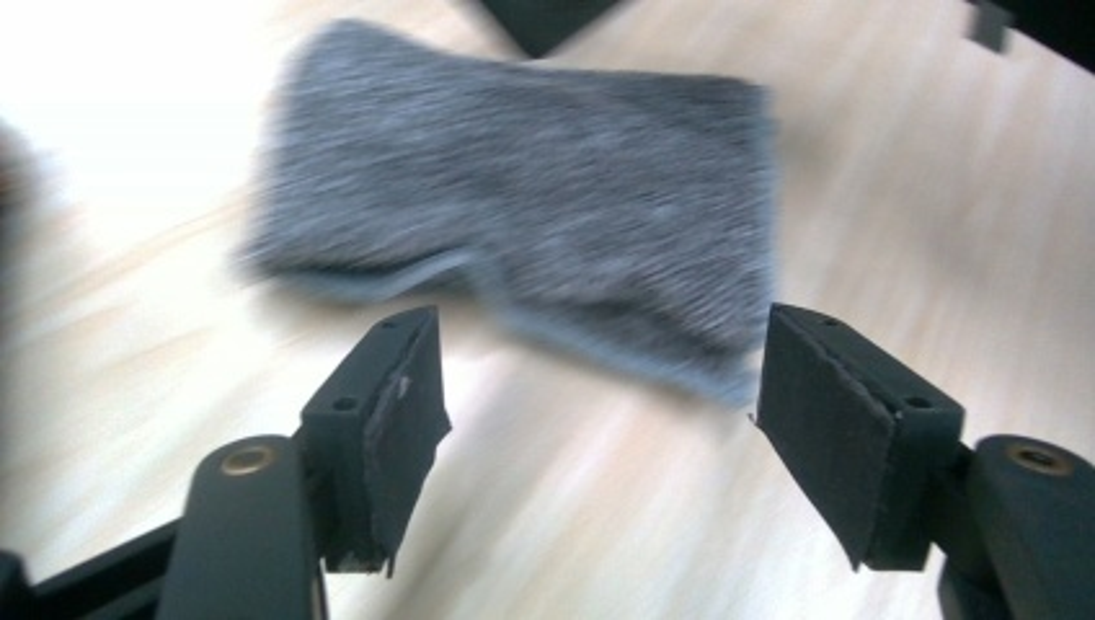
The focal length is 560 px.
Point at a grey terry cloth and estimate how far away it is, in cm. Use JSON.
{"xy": [553, 187], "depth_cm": 16.5}
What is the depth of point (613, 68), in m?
0.226
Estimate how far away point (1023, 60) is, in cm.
31.3
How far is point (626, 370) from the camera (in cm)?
16.4
